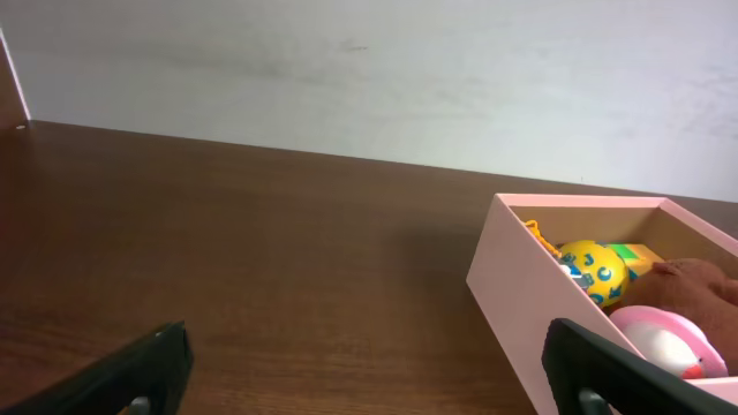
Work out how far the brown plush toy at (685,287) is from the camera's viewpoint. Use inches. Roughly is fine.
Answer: ~11 inches.
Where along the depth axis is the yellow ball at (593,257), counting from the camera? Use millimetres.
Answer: ~334 millimetres.
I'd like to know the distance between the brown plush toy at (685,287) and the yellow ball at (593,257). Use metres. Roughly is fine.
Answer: ~0.07 metres.
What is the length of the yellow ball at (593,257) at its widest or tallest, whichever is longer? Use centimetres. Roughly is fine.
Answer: ~6 centimetres.
